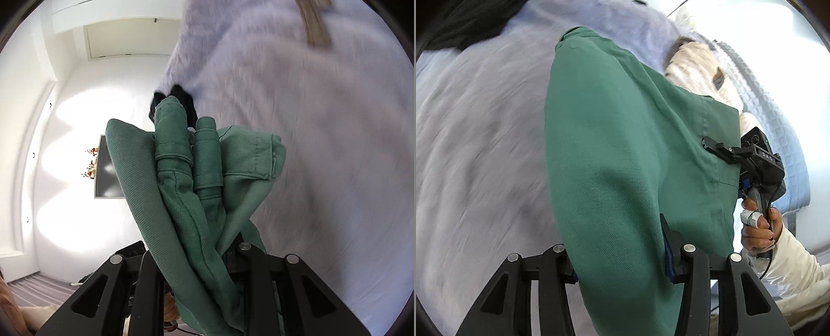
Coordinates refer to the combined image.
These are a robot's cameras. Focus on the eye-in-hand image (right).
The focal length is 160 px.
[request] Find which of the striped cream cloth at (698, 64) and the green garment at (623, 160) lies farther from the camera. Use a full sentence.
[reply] In this photo, of the striped cream cloth at (698, 64) and the green garment at (623, 160), the more distant one is the striped cream cloth.
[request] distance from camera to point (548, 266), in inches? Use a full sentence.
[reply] Looking through the camera, point (548, 266) is about 2.5 in away.
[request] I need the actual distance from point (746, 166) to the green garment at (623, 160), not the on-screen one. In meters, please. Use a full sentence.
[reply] Point (746, 166) and the green garment at (623, 160) are 0.200 m apart.
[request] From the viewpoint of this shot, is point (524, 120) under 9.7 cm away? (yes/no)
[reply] No.
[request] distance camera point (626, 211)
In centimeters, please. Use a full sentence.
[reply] The z-distance from the camera to point (626, 211) is 8.3 cm.
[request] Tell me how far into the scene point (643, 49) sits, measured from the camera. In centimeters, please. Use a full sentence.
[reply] Along the camera's viewing axis, point (643, 49) is 50.1 cm out.
